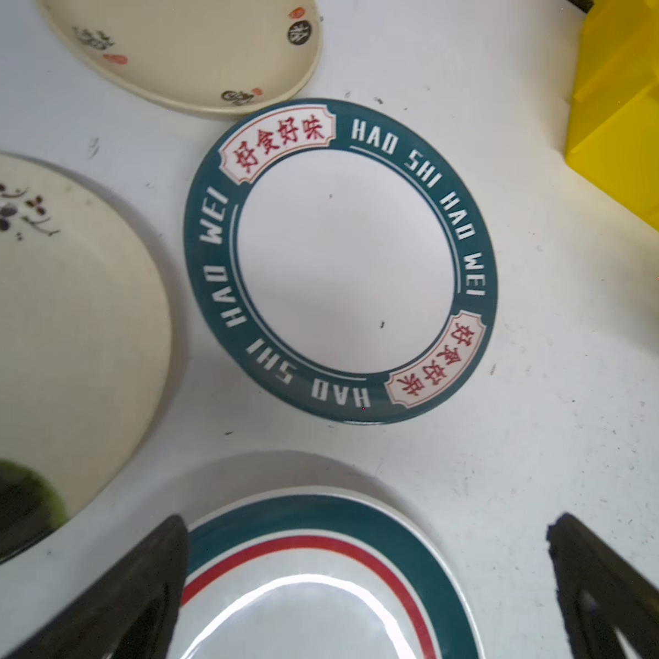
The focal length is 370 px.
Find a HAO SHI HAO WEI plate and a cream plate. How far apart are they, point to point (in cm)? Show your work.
HAO SHI HAO WEI plate: at (342, 271), depth ≈ 21.7 cm
Cream plate: at (202, 56), depth ≈ 21.8 cm
Gap across the image ≈ 14.4 cm
Depth gap = 21.8 - 21.7 = 0.1 cm
Straight-line distance = √(gap across the image² + depth gap²) = √(14.4² + 0.1²) = 14.4 cm
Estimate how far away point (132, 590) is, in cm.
7.3
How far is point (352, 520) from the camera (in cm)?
16.9
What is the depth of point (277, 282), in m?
0.200
